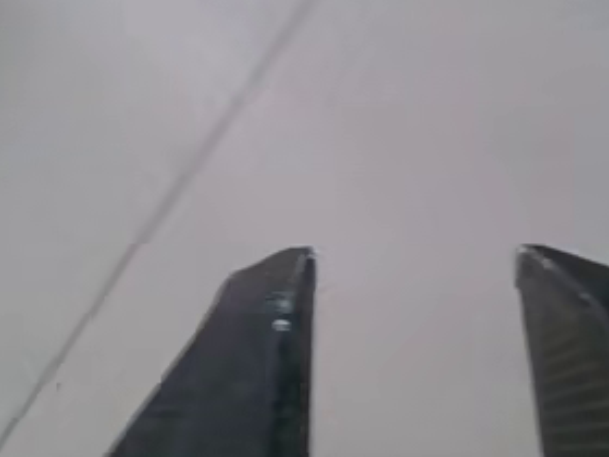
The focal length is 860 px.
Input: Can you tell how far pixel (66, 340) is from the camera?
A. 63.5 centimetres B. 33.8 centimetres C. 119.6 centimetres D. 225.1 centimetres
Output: B
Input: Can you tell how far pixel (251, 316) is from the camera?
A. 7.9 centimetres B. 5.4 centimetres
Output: A
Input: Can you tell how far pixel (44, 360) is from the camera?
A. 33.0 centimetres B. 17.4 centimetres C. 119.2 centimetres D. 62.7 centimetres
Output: A
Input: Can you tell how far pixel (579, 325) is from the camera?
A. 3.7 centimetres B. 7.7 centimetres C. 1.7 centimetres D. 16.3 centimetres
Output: B
